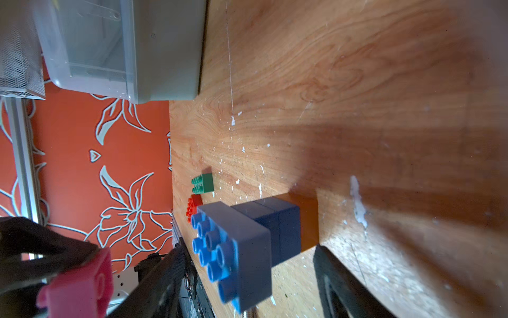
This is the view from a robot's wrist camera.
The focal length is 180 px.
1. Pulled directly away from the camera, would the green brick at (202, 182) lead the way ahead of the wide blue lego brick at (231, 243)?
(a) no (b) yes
(b)
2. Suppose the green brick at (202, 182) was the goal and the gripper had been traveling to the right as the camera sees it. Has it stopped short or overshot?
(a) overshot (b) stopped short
(a)
